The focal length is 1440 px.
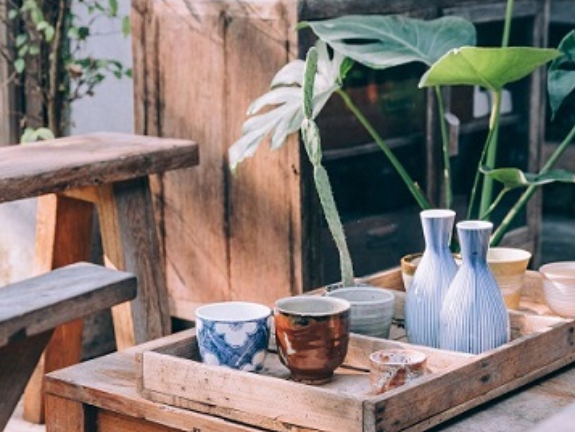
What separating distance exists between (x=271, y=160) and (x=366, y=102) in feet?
1.19

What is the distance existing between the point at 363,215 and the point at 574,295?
126 centimetres

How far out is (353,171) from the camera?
11.5ft

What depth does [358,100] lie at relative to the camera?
349 cm

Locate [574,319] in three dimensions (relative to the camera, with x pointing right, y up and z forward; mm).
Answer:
(433, -157, 2182)

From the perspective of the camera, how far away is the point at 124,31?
3766 mm

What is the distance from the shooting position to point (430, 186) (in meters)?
3.62

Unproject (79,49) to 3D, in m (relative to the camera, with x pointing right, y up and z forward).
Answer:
(-0.59, 0.47, 4.06)

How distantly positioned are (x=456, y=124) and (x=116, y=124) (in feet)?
3.64

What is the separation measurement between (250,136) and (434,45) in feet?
1.19

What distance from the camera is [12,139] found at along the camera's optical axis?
4226 millimetres

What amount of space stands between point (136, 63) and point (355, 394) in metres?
1.77

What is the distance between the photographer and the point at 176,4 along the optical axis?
11.2 feet

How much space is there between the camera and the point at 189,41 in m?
3.40

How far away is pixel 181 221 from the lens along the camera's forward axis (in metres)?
3.51

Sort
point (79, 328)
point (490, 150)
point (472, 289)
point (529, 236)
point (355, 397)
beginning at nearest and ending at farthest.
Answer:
point (355, 397) < point (472, 289) < point (490, 150) < point (79, 328) < point (529, 236)

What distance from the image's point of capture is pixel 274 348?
7.26 feet

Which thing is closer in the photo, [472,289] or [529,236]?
[472,289]

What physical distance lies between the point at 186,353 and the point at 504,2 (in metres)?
2.03

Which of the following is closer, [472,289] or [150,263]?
[472,289]

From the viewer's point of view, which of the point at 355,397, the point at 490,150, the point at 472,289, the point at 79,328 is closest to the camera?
the point at 355,397

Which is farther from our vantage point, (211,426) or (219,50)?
(219,50)

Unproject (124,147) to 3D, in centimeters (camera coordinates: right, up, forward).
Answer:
(-33, 14, 289)
